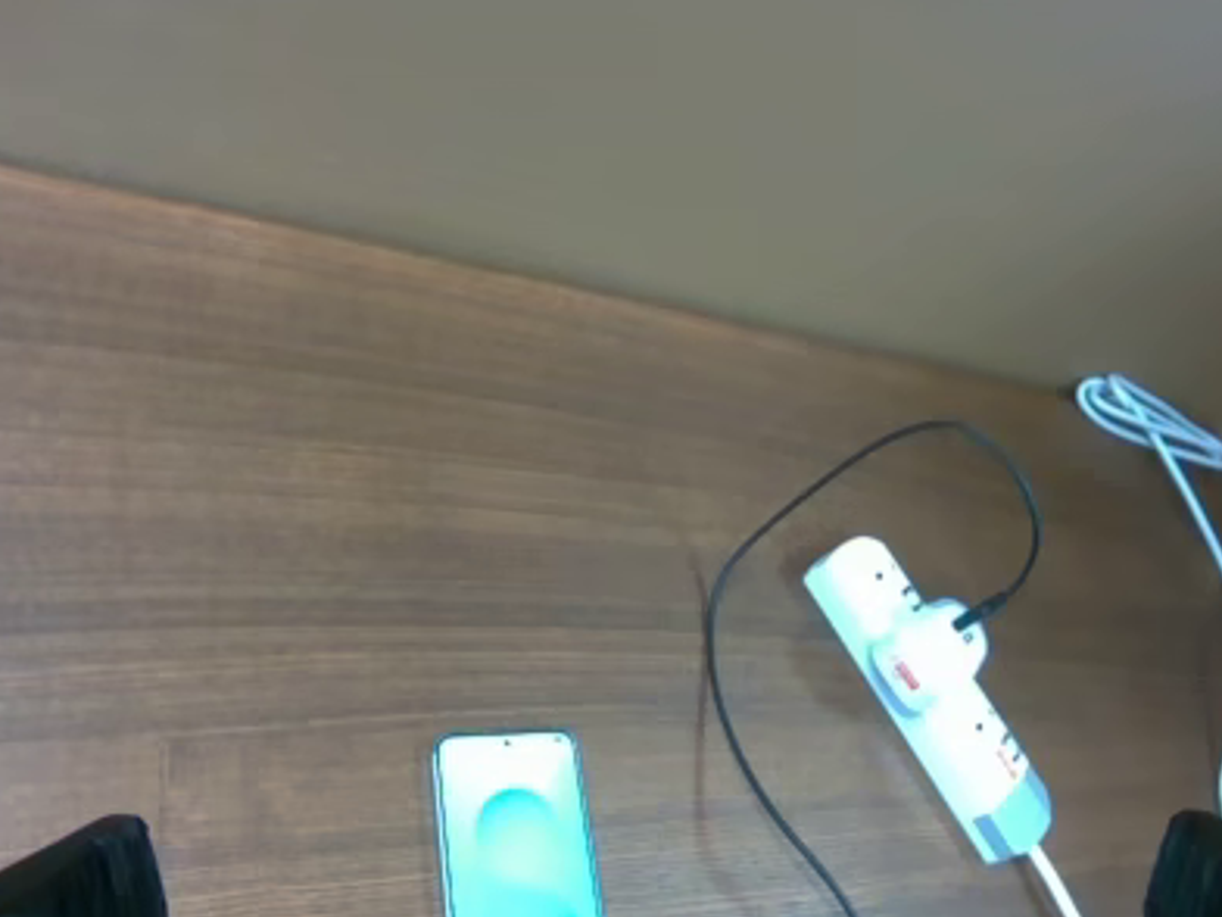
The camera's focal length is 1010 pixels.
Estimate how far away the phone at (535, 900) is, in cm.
45.5
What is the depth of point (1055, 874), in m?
0.598
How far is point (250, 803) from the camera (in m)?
0.411
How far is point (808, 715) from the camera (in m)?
0.579
